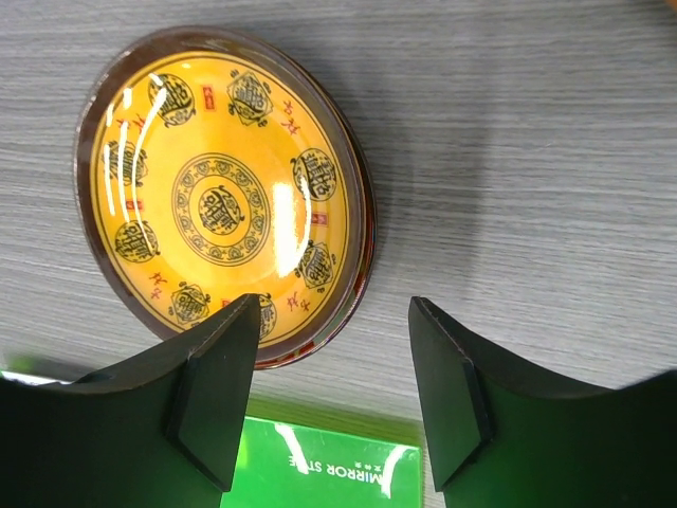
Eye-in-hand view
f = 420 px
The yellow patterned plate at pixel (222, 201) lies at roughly 0.194 m from the camera.
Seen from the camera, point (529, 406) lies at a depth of 0.056 m.
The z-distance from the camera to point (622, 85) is 0.143 m.
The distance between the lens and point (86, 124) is 0.195 m.
